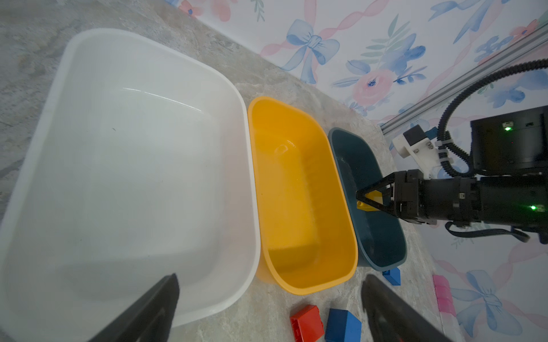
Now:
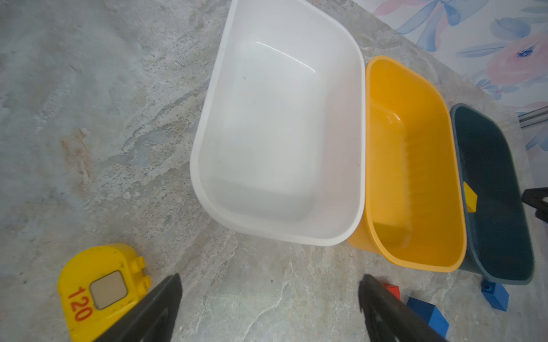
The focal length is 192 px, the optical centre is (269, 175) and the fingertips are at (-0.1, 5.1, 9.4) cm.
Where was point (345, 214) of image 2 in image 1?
[245, 260]
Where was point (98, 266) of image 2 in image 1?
out of view
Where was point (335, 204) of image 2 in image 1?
[237, 249]
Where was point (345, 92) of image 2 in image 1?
[233, 132]
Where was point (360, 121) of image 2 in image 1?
[246, 161]
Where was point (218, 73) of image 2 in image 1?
[43, 138]
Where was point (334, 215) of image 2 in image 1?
[237, 260]
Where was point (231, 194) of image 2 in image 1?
[103, 278]
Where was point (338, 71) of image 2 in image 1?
[225, 112]
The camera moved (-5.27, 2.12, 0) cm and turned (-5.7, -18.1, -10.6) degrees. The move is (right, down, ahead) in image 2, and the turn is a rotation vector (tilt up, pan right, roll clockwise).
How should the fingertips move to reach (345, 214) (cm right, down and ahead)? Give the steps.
Same point in image 1: (245, 260)
Lens distortion: small
Corrected for the turn = (245, 260) rotated by (5.7, 18.1, 10.6) degrees = (293, 238)
Disparity in x = 293 - 345 = -52 px
Pixels from centre = 293 - 269 = 24 px
Depth = (focal length · move right - pixels from centre · move ahead) / disparity = (192 · (-5.27) - 24 · 0) / (-52) = (-1011.84 - 0) / (-52) = -1011.84 / (-52) = 19.5 cm
Right of the camera = (x - centre x) · depth / focal length = (345 - 269) · 19.5 / 192 = 7.7 cm
Down from the camera = (y - centre y) · depth / focal length = (214 - 175) · 19.5 / 192 = 4.0 cm
Offset = (right, down, depth) - fingertips = (7.7, 4.0, 19.5) - (-0.1, 5.1, 9.4) = (7.8, -1.1, 10.1) cm
Would the fingertips close on that exact spot? no
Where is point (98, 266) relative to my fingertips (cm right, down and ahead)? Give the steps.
Same point in image 1: out of view, so can't triangulate
Estimated depth ≈ 13.6 cm
Right of the camera ≈ -12.2 cm
Down from the camera ≈ 6.1 cm
Offset = (right, down, depth) - fingertips = (-12.2, 6.1, 13.6) - (-0.1, 5.1, 9.4) = (-12.1, 1.0, 4.2) cm
Would the fingertips close on that exact spot? no
